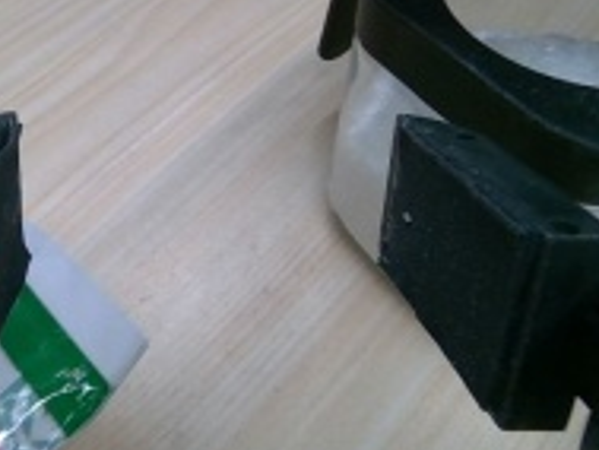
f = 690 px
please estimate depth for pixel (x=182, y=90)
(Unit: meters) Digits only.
0.243
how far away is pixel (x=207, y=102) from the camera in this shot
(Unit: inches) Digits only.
9.5
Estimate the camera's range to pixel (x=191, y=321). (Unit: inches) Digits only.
7.5
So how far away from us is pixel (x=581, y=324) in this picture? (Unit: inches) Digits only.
3.2
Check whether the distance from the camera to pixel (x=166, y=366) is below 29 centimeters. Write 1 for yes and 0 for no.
1
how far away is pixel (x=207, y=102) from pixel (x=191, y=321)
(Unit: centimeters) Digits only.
8.6
